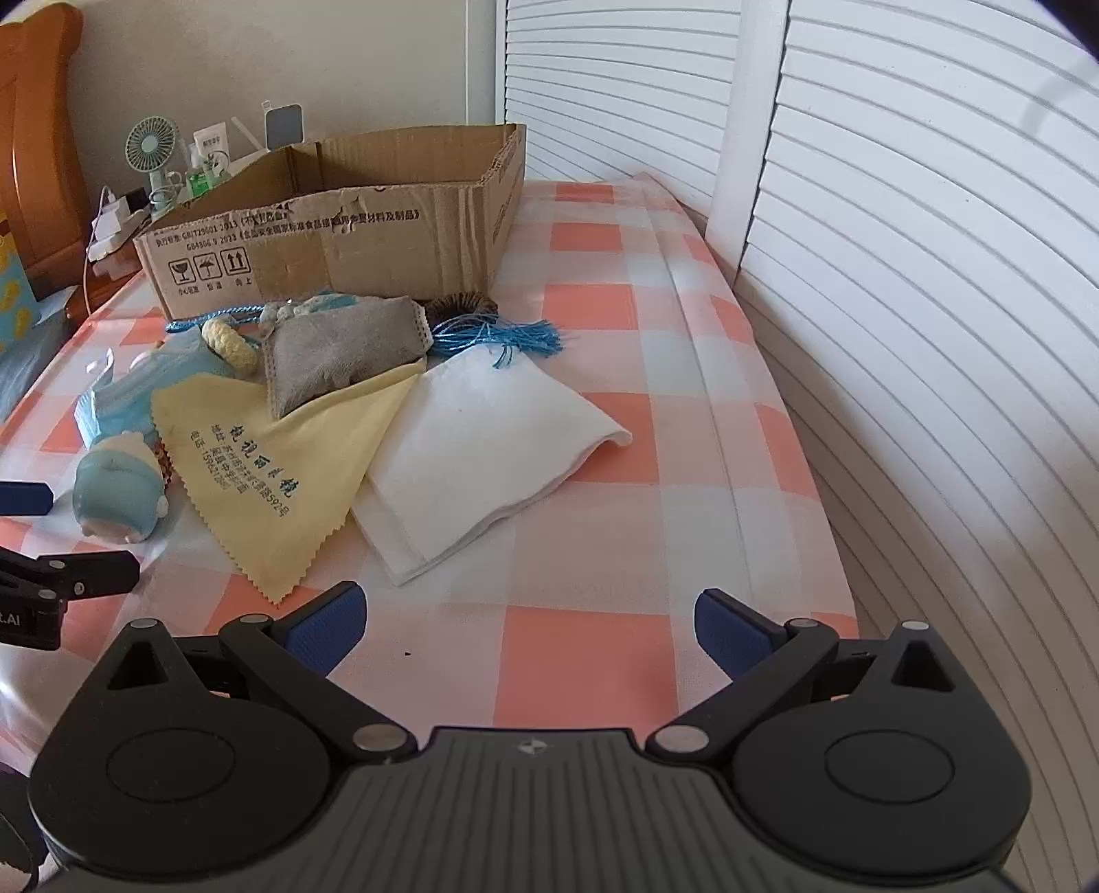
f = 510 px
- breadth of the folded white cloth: 104 mm
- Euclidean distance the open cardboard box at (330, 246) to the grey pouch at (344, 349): 82 mm
